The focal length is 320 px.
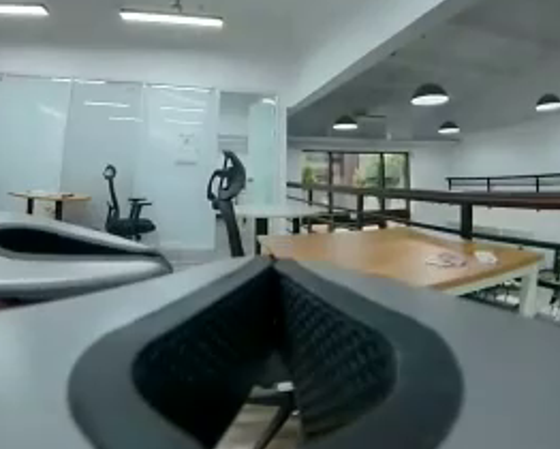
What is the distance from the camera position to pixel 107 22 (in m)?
3.57

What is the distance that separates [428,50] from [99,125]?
5392mm

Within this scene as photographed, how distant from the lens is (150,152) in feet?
13.54

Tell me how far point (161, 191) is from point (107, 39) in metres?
2.27

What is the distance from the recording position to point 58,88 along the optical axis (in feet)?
11.92

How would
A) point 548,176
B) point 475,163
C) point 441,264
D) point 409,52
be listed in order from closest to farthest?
point 441,264, point 409,52, point 548,176, point 475,163

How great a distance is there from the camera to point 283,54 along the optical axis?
14.132 ft

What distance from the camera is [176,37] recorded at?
3862 mm

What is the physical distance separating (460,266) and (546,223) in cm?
655.1

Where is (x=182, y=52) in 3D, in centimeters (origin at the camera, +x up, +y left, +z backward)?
(232.0, 140.0, -394.5)

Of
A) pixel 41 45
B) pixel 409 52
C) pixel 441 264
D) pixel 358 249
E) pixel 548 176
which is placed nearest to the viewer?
pixel 441 264

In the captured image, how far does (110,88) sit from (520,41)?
6.78 meters

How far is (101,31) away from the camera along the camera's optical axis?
11.764ft

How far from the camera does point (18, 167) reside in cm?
364.7

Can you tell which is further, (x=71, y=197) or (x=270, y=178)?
(x=270, y=178)

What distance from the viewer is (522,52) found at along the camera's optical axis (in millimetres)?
4638

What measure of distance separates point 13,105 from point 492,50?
7886 mm

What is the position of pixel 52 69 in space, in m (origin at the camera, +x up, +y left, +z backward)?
(1.893, 3.192, -3.545)

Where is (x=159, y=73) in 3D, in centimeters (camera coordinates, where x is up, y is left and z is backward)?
(197.9, 170.1, -394.0)

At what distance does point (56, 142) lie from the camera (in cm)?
375.6

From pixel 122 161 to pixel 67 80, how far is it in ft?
4.58

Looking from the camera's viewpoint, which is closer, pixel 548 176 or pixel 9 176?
pixel 9 176

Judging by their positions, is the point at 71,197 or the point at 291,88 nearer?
the point at 71,197
